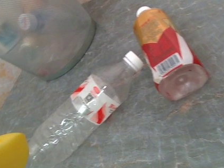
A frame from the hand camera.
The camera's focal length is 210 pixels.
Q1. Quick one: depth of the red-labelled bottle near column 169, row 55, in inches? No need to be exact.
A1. Estimated at 10 in.

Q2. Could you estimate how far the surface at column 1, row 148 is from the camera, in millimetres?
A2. About 83 mm.

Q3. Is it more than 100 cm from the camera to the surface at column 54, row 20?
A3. No

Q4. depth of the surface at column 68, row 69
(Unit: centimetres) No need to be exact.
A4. I'd estimate 49 cm.

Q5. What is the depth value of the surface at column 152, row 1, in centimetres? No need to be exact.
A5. 43 cm.

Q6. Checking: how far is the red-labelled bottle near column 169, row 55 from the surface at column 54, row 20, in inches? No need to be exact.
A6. 11 in

